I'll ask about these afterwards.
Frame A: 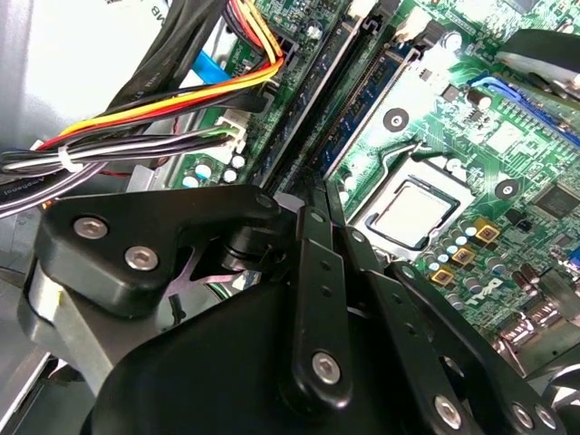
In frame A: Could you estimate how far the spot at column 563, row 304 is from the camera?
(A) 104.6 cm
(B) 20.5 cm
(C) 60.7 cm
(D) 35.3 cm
B

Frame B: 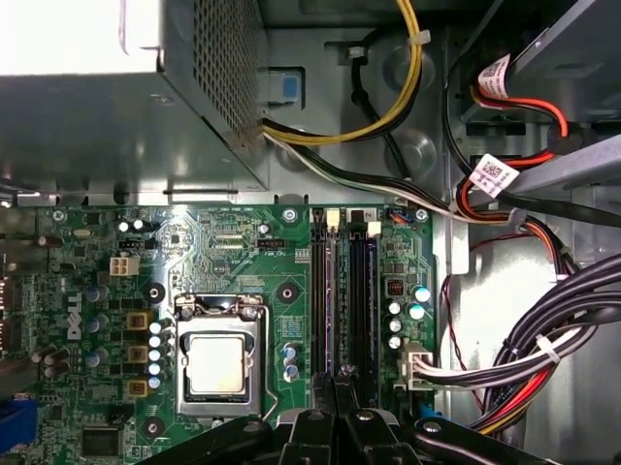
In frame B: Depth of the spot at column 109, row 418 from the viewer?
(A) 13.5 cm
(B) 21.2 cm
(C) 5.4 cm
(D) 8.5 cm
B

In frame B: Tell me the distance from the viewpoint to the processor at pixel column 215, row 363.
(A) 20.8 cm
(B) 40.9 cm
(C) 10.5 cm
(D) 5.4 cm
A

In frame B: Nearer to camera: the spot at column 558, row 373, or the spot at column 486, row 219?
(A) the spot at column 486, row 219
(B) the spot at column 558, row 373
A

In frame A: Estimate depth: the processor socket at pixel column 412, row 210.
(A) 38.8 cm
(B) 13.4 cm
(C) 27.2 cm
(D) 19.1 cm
D

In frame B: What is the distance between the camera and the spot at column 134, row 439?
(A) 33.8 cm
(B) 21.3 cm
B

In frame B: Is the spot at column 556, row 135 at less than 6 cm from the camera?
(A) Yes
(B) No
B

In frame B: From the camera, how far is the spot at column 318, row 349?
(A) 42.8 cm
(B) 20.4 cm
B

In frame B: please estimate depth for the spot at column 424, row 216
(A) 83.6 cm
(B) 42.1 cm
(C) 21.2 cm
C

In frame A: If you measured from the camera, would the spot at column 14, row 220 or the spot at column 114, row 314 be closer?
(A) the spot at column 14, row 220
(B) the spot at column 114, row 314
B

